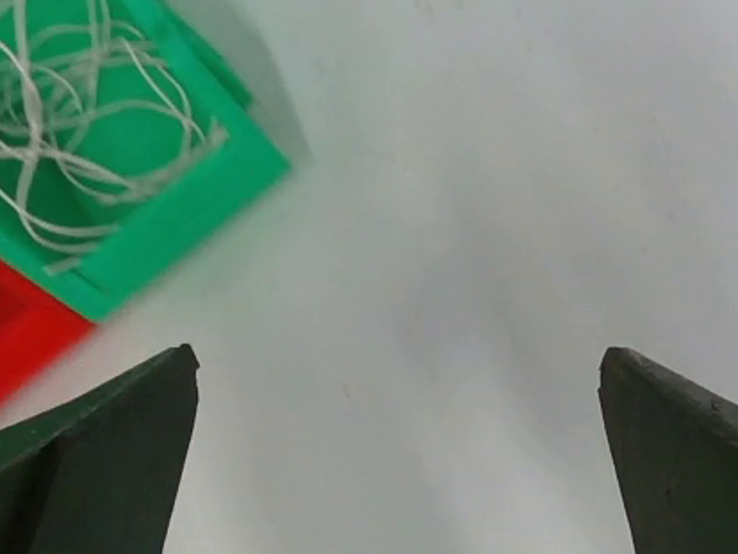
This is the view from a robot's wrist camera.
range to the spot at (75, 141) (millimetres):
377
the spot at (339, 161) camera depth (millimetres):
337
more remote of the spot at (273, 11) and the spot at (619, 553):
spot at (273, 11)
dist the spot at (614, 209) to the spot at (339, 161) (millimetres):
129
